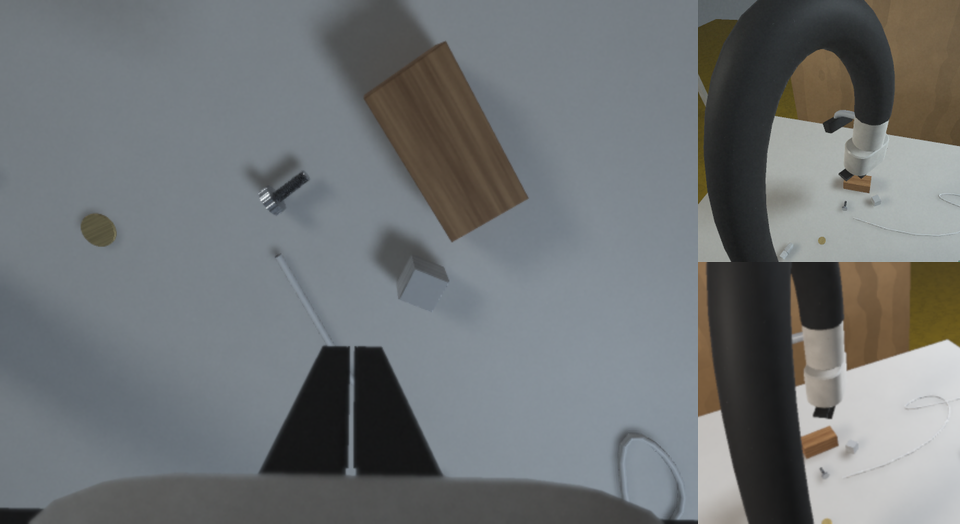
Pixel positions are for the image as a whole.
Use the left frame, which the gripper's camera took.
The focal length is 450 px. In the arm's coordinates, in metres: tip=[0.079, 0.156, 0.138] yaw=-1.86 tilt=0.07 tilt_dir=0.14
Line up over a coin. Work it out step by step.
Coin: pixel (98, 230)
Going straight down, the gripper lands at: (360, 225)
Offset right in the image ≈ -0.136 m
Offset up in the image ≈ -0.004 m
Image right, in the arm's axes = (cos(yaw), sin(yaw)) = (cos(-1.86), sin(-1.86)) = (-0.285, -0.958)
Image up, in the arm's axes = (-sin(yaw), cos(yaw)) = (0.958, -0.285)
Move = offset right × image right + offset up × image up = -0.136 × (-0.285, -0.958) + (-0.004) × (0.958, -0.285) = (0.035, 0.131) m
New position = tip + move = (0.079, 0.156) + (0.035, 0.131) = (0.114, 0.287) m
Distance to move = √(0.035² + 0.131²) = 0.136 m
Lined up before the move (within 0.02 m)? 0.136 ≥ 0.02, so no
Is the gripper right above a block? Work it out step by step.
Block: pixel (422, 283)
Going straight down, the gripper lands at: (360, 225)
Offset right in the image ≈ 0.032 m
Offset up in the image ≈ -0.023 m
Image right, in the arm's axes = (cos(yaw), sin(yaw)) = (cos(-1.86), sin(-1.86)) = (-0.285, -0.958)
Image up, in the arm's axes = (-sin(yaw), cos(yaw)) = (0.958, -0.285)
Move = offset right × image right + offset up × image up = 0.032 × (-0.285, -0.958) + (-0.023) × (0.958, -0.285) = (-0.031, -0.024) m
New position = tip + move = (0.079, 0.156) + (-0.031, -0.024) = (0.048, 0.132) m
Distance to move = √((-0.031)² + (-0.024)²) = 0.039 m
Lined up (within 0.02 m)? 0.039 ≥ 0.02, so no
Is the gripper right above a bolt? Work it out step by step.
Bolt: pixel (279, 195)
Going straight down, the gripper lands at: (360, 225)
Offset right in the image ≈ -0.039 m
Offset up in the image ≈ 0.018 m
Image right, in the arm's axes = (cos(yaw), sin(yaw)) = (cos(-1.86), sin(-1.86)) = (-0.285, -0.958)
Image up, in the arm's axes = (-sin(yaw), cos(yaw)) = (0.958, -0.285)
Move = offset right × image right + offset up × image up = -0.039 × (-0.285, -0.958) + 0.018 × (0.958, -0.285) = (0.028, 0.032) m
New position = tip + move = (0.079, 0.156) + (0.028, 0.032) = (0.107, 0.188) m
Distance to move = √(0.028² + 0.032²) = 0.043 m
Lined up (within 0.02 m)? 0.043 ≥ 0.02, so no
